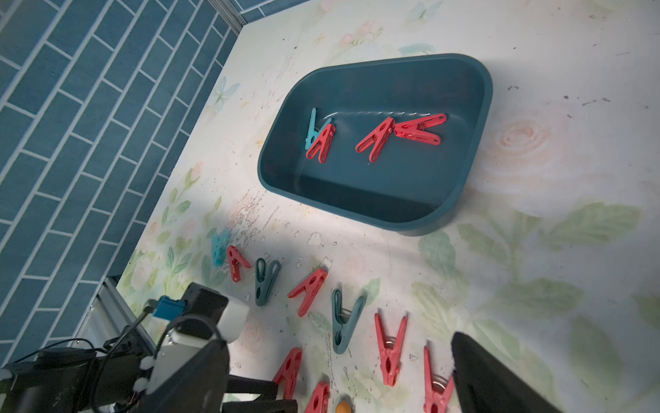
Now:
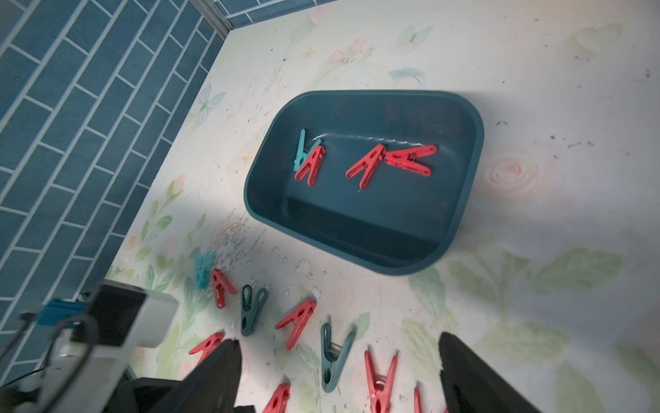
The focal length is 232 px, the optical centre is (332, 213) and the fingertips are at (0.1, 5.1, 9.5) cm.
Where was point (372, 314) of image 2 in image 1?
[382, 279]
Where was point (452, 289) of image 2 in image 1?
[463, 252]
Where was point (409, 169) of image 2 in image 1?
[418, 139]
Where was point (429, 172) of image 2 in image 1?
[439, 141]
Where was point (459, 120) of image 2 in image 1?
[468, 84]
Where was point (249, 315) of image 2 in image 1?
[263, 286]
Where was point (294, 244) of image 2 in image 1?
[306, 219]
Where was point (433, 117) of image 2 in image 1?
[442, 85]
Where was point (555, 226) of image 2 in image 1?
[568, 184]
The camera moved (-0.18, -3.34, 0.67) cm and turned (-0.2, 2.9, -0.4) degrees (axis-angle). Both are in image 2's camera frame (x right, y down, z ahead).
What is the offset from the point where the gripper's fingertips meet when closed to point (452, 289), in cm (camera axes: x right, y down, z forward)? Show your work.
Match in image 1: (463, 252)
Lens distortion: small
Without the rotation = (463, 252) rotated by (0.2, -2.9, 0.4) degrees = (448, 251)
Parallax in y = 251 - 289 = -38 px
Pixels from centre = 251 - 213 = 38 px
Depth = (focal length × move down - pixels from centre × move ahead) / parallax = (232 × (-3.34) - 38 × 0.67) / (-38) = (-774.88 - 25.46) / (-38) = -800.34 / (-38) = 21.1 cm
Right of the camera ≈ 10.9 cm
Down from the camera ≈ 6.4 cm
Offset = (right, down, depth) - fingertips = (10.9, 6.4, 21.1) - (0.1, 5.1, 9.5) = (10.8, 1.3, 11.6) cm
Between the fingers? no
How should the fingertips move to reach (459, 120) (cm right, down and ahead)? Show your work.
Match in image 1: (468, 84)
Lens distortion: small
Without the rotation = (468, 84) rotated by (0.2, -2.9, 0.4) degrees = (454, 87)
Parallax in y = 87 - 120 = -33 px
Pixels from centre = 87 - 213 = -126 px
Depth = (focal length × move down - pixels from centre × move ahead) / parallax = (232 × (-3.34) - (-126) × 0.67) / (-33) = (-774.88 - (-84.42)) / (-33) = -690.46 / (-33) = 20.9 cm
Right of the camera ≈ 11.5 cm
Down from the camera ≈ -7.9 cm
Offset = (right, down, depth) - fingertips = (11.5, -7.9, 20.9) - (0.1, 5.1, 9.5) = (11.4, -13.0, 11.4) cm
Between the fingers? no
